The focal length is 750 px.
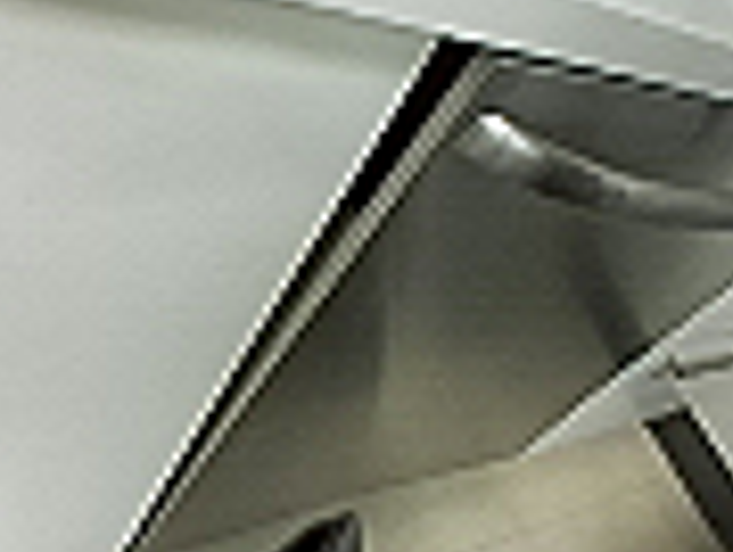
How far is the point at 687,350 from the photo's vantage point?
1094 millimetres

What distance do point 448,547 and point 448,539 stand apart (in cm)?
1.3

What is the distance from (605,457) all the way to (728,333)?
42.7 cm

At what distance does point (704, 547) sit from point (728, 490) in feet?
0.393

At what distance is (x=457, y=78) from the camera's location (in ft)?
1.226

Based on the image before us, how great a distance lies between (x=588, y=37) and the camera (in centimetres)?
36.3

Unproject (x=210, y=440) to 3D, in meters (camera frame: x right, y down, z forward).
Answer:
(-0.132, 0.142, 0.684)

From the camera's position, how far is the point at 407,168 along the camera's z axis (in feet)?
1.370

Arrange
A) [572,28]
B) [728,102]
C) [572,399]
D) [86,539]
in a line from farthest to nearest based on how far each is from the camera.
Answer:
[572,399]
[86,539]
[728,102]
[572,28]

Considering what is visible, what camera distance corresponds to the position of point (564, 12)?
341 millimetres

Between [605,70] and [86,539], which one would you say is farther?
[86,539]

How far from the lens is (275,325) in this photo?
55.2 centimetres

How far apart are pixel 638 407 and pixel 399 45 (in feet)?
3.690

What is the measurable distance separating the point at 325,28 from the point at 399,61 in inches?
1.86

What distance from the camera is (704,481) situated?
145.4cm

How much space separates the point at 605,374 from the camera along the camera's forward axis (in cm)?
100.8

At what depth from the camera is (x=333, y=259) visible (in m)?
0.484

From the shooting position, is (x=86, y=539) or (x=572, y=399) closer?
(x=86, y=539)

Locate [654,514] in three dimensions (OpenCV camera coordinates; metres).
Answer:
(0.553, 0.459, 1.400)

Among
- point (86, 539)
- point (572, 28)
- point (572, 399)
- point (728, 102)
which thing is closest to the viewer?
point (572, 28)

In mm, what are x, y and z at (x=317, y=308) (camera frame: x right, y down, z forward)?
(-32, 22, 520)

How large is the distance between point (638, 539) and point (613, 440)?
0.673 feet
